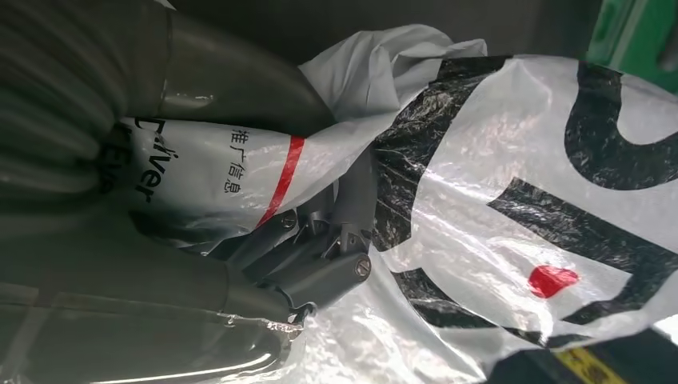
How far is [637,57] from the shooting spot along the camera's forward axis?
29.7 cm
